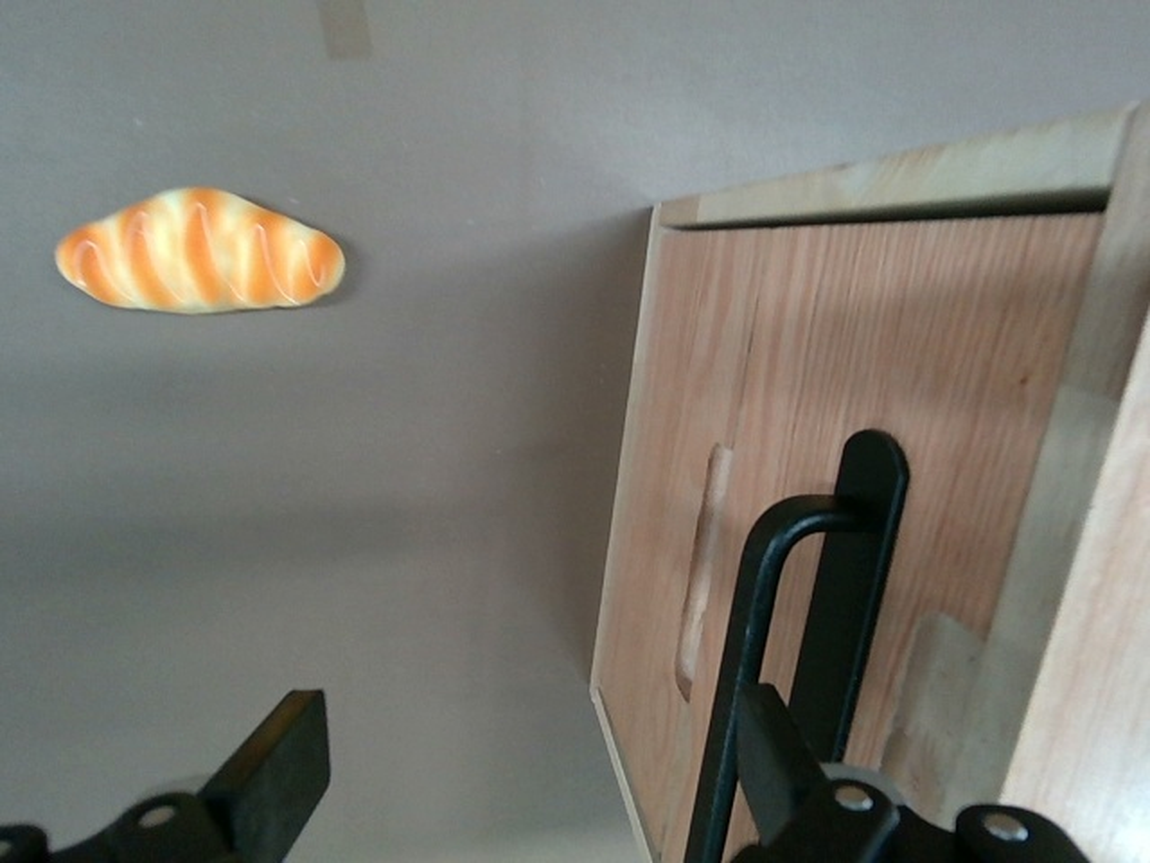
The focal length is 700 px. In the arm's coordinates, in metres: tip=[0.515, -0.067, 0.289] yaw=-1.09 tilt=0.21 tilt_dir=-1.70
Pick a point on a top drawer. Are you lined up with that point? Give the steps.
Top drawer: pixel (861, 414)
Spot straight below the gripper: (478, 400)
Offset right in the image ≈ 0.105 m
Offset up in the image ≈ 0.045 m (measured in the arm's xy plane; from this camera angle, the point appears below the landing spot)
Image right, in the arm's axes = (cos(yaw), sin(yaw)) = (cos(-1.09), sin(-1.09)) = (0.462, -0.887)
Image up, in the arm's axes = (-sin(yaw), cos(yaw)) = (0.887, 0.462)
Move = offset right × image right + offset up × image up = 0.105 × (0.462, -0.887) + 0.045 × (0.887, 0.462) = (0.088, -0.072) m
New position = tip + move = (0.515, -0.067) + (0.088, -0.072) = (0.603, -0.139) m
Length of the move = √(0.088² + (-0.072)²) = 0.114 m
Lined up (within 0.02 m)? 0.114 ≥ 0.02, so no
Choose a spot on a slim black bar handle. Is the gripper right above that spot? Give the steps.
Slim black bar handle: pixel (843, 619)
Spot straight below the gripper: (478, 400)
Offset right in the image ≈ 0.094 m
Offset up in the image ≈ -0.011 m
Image right, in the arm's axes = (cos(yaw), sin(yaw)) = (cos(-1.09), sin(-1.09)) = (0.462, -0.887)
Image up, in the arm's axes = (-sin(yaw), cos(yaw)) = (0.887, 0.462)
Move = offset right × image right + offset up × image up = 0.094 × (0.462, -0.887) + (-0.011) × (0.887, 0.462) = (0.034, -0.088) m
New position = tip + move = (0.515, -0.067) + (0.034, -0.088) = (0.549, -0.155) m
Length of the move = √(0.034² + (-0.088)²) = 0.094 m
Lined up (within 0.02 m)? 0.094 ≥ 0.02, so no
